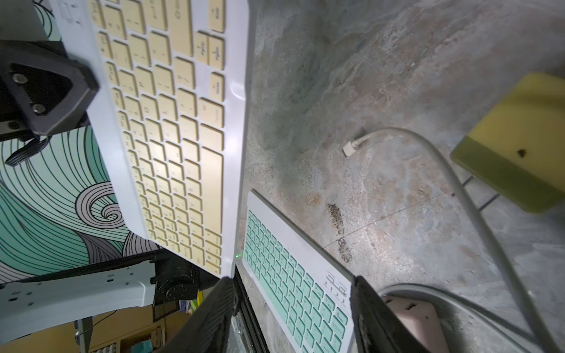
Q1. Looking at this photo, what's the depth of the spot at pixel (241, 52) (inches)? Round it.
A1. 4 inches, roughly.

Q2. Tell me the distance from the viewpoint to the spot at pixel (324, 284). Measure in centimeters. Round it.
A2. Roughly 21 centimeters.

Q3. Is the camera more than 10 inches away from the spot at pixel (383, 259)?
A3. no

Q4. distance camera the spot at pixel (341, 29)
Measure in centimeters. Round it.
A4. The spot at pixel (341, 29) sits about 19 centimeters away.

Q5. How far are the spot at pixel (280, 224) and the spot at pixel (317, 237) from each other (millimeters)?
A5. Estimated: 67 millimeters.

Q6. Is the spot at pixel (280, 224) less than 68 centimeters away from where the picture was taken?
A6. yes

